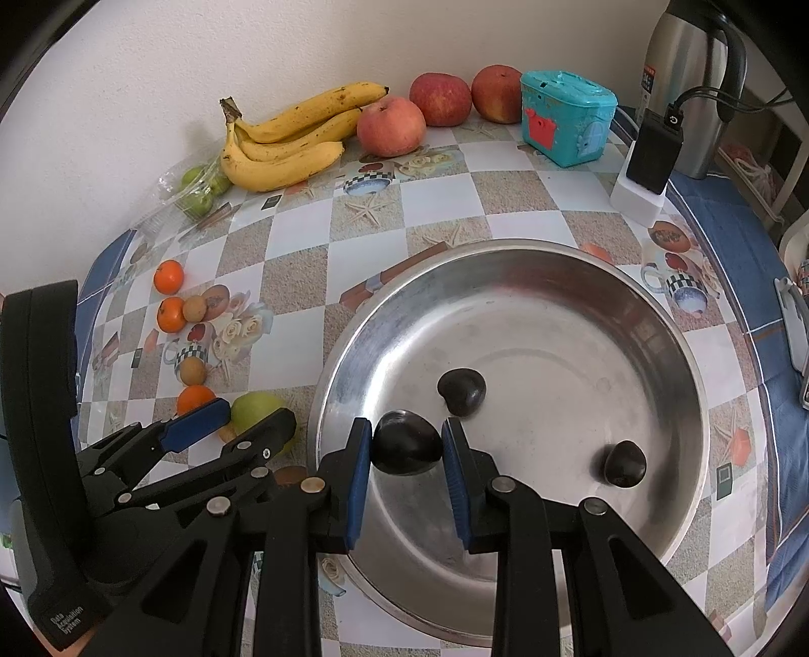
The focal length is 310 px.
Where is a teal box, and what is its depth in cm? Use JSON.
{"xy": [569, 112], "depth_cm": 18.2}
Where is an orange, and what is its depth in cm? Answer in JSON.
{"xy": [192, 397], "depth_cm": 18.8}
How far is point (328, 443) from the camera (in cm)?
16.0
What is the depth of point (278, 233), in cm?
27.0
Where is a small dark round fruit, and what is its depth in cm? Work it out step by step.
Pixel: (461, 386)
Endpoints: (452, 370), (475, 410)
Apparent size = √((475 - 452)² + (410 - 370)²) = 46 px
Physical size ≈ 2.6 cm
Distance from the camera = focal length × physical size / apparent size = 310 × 2.6 / 46 = 17.5 cm
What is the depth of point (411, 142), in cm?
26.2
